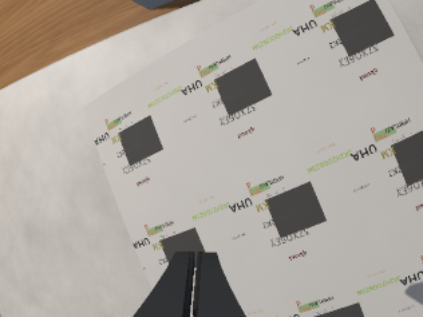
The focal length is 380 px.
Operator: please estimate depth for the spot at pixel [255, 225]
Measure in inches.
Robot: 8.6 inches.
Operator: At what distance from the camera does the spot at pixel [68, 297] appear, in inches?
Robot: 11.1 inches.
Operator: Farther one, the spot at pixel [95, 272] or the spot at pixel [240, 221]?
Robot: The spot at pixel [95, 272].
Operator: I want to know how far the spot at pixel [240, 221] is from the spot at pixel [5, 62]. Measure in inches.
Robot: 51.2 inches.
Operator: Answer this for the image: the spot at pixel [376, 144] closer to the camera than the spot at pixel [213, 12]?
Robot: Yes.
Operator: Depth reading at the spot at pixel [5, 62], in inches?
Robot: 47.7 inches.
Operator: Distance of the spot at pixel [213, 12] relative to the spot at pixel [255, 225], in inches?
Robot: 5.1 inches.
